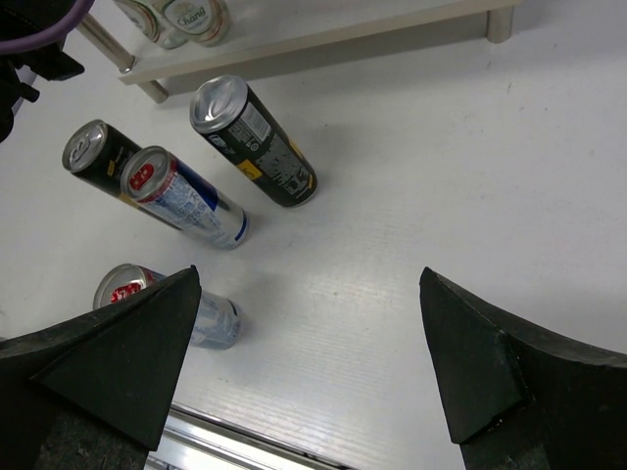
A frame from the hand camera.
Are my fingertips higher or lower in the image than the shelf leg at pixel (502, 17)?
lower
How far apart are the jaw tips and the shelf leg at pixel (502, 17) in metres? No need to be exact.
0.37 m
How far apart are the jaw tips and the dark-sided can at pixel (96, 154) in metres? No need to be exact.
0.28 m
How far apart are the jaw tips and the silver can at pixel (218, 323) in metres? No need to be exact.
0.23 m
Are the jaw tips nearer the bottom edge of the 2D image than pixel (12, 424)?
no
